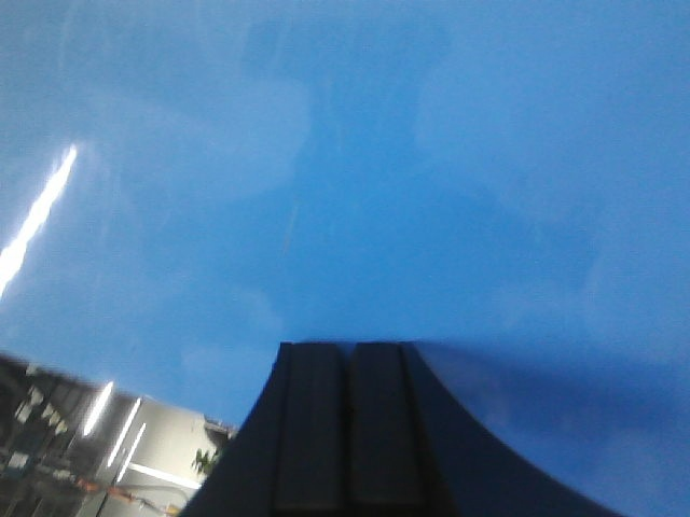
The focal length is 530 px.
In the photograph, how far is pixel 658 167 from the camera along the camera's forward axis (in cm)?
9.8

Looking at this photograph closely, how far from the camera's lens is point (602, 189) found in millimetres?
103

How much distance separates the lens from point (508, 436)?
0.411 feet

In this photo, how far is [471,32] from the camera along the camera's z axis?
0.092 meters

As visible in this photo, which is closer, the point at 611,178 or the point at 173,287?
the point at 611,178

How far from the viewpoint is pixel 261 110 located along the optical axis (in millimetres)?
104

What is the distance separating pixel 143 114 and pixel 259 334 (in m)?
0.056

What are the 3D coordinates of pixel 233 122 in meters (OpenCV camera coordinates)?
(-0.022, -0.023, 0.105)

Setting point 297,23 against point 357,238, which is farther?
point 357,238

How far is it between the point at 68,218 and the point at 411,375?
0.080 meters

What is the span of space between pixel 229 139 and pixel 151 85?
1.7 centimetres

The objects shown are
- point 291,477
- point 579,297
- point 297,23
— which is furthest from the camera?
point 579,297

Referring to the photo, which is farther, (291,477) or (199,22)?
(199,22)

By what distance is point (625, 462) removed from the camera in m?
0.121

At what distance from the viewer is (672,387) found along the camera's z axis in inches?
4.50

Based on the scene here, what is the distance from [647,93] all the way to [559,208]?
2.6cm

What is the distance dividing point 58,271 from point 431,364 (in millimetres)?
87

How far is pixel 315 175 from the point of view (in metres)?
0.111

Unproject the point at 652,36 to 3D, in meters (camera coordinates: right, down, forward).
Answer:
(0.051, -0.034, 0.088)

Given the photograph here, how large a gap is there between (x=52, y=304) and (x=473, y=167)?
0.101 metres

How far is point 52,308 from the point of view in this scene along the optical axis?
0.126 m

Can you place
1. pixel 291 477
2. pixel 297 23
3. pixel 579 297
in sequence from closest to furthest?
1. pixel 291 477
2. pixel 297 23
3. pixel 579 297

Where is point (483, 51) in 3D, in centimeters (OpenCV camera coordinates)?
(2.4, -3.3, 9.3)
